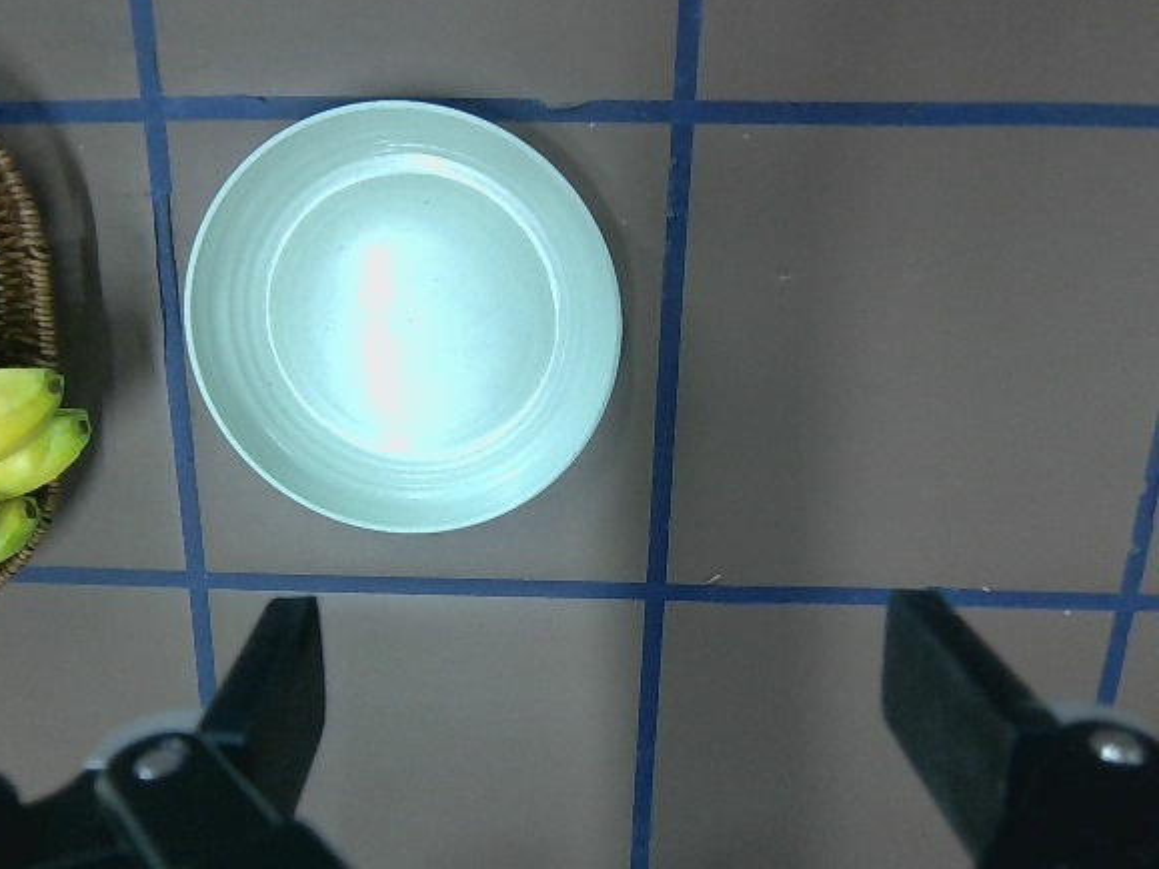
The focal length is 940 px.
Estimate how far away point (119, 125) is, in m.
0.424
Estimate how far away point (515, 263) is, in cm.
42.8
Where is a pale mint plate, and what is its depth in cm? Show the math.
Pixel: (405, 299)
Edges: (185, 317), (619, 317)
Size in pixels = 619 - 185 = 434 px
Real size ~ 19.6 cm
Depth = focal length * real size / size in pixels = 940 * 19.6 / 434 = 42.5 cm
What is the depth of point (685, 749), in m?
0.506
